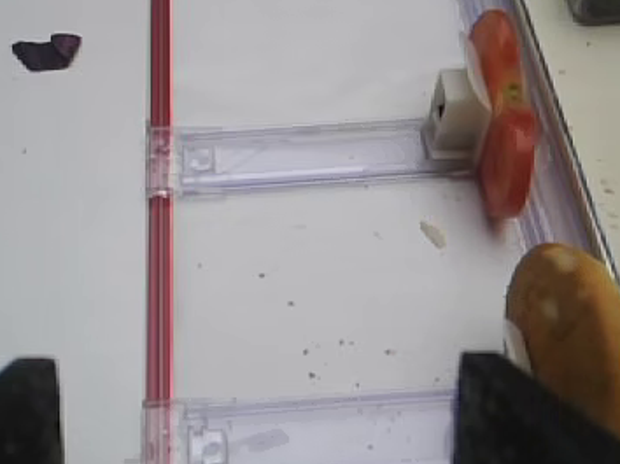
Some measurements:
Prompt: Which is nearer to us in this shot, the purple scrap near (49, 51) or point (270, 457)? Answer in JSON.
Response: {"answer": "point (270, 457)"}

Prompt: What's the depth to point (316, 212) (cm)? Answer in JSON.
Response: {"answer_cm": 36.8}

